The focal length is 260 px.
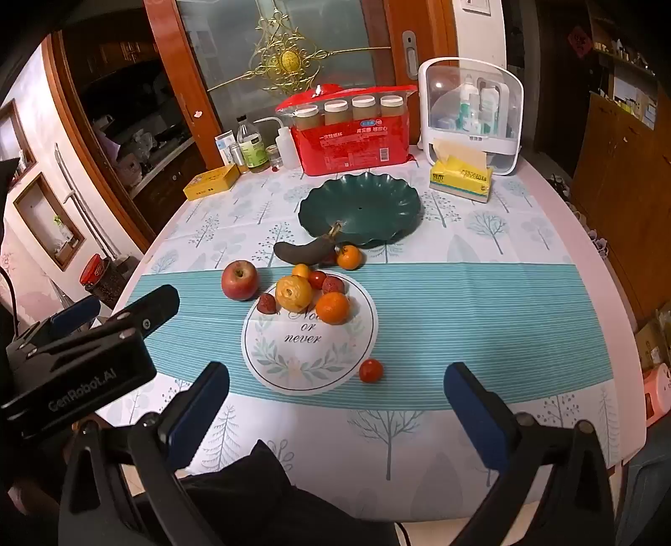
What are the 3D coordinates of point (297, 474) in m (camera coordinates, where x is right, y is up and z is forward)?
(-0.046, -0.219, 0.242)

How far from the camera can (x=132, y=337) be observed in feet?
0.230

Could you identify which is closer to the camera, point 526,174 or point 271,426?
point 271,426

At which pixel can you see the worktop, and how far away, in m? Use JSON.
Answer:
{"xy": [482, 294], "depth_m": 0.344}

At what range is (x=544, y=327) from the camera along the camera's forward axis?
11.29 inches

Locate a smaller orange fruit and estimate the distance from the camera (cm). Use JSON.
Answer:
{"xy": [301, 270], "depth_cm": 39.9}

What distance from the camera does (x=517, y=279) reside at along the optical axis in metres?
0.345

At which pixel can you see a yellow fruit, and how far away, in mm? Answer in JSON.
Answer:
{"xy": [294, 293], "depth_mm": 354}

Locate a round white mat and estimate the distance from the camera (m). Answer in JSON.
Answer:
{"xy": [308, 361], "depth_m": 0.333}

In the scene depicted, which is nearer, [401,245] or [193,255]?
[401,245]

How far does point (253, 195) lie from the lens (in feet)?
2.133

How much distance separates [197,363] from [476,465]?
0.419 metres

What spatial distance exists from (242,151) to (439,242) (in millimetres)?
651

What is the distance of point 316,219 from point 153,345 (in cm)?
41.5

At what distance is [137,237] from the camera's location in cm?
113.8

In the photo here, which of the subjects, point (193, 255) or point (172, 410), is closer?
point (172, 410)

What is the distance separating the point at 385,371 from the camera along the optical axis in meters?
0.307

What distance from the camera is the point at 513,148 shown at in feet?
1.468

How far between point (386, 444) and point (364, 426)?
35 mm

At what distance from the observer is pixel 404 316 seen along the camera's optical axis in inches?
13.77

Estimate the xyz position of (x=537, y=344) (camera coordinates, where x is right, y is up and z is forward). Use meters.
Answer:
(0.286, -0.079, 0.276)
